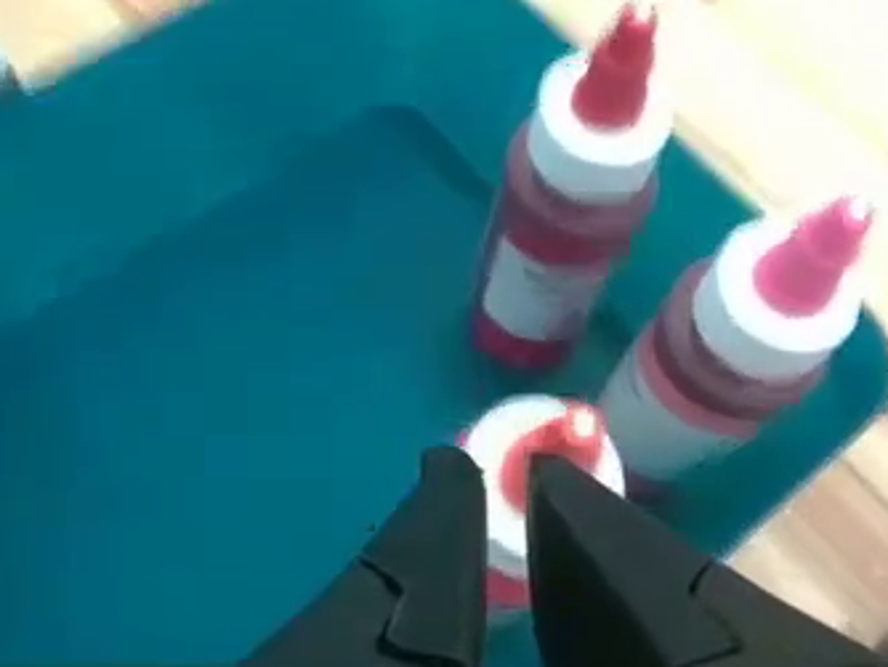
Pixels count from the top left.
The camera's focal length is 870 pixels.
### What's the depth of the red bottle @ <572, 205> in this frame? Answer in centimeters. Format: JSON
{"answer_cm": 18}

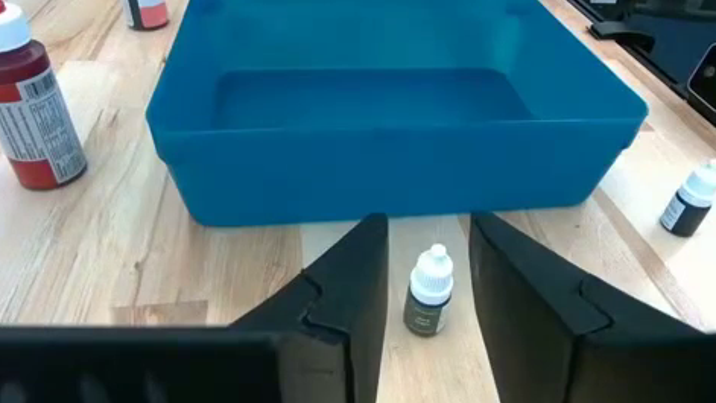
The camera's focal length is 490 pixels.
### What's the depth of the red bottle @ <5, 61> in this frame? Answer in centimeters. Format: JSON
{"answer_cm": 23}

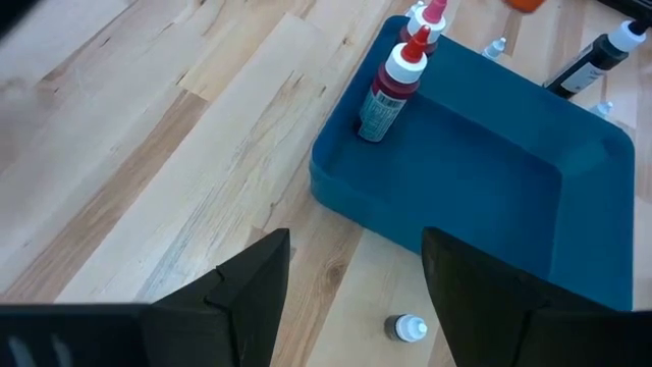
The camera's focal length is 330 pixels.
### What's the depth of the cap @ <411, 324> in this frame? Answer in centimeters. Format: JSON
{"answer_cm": 23}

